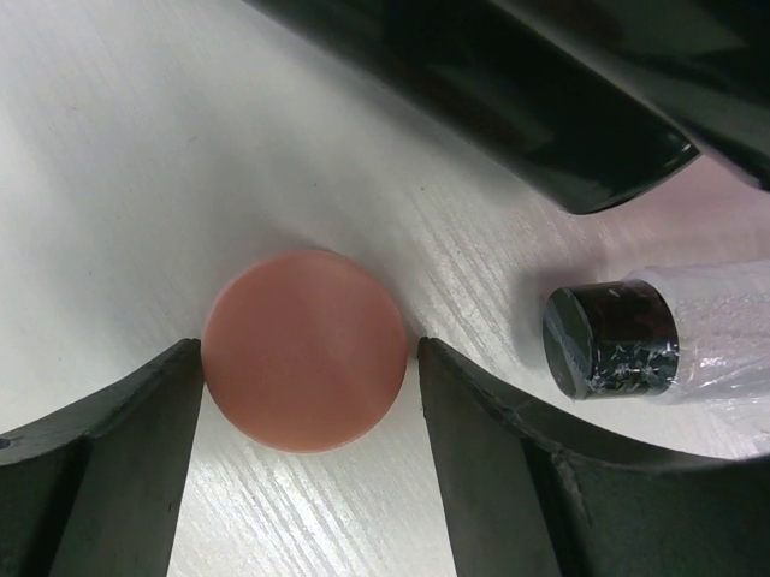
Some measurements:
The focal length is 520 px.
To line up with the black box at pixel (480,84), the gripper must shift right.
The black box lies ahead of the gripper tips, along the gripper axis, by 1.3 centimeters.
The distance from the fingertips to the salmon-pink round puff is 1.3 centimeters.
